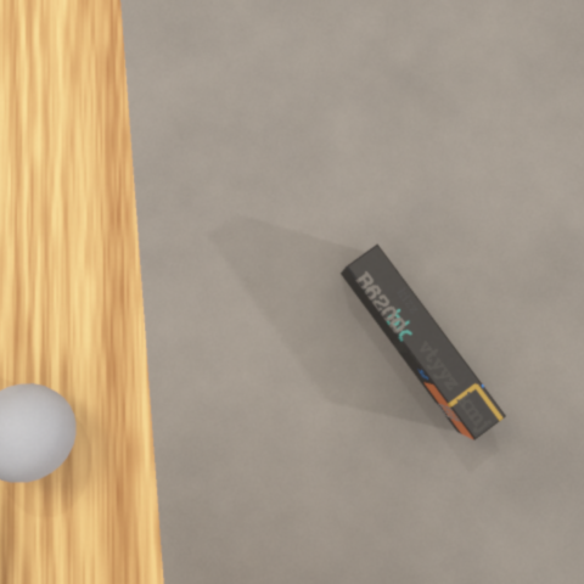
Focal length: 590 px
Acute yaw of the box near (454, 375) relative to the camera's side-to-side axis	54°
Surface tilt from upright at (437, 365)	90°
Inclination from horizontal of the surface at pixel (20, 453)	24°
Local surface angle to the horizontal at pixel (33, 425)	35°
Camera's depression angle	85°
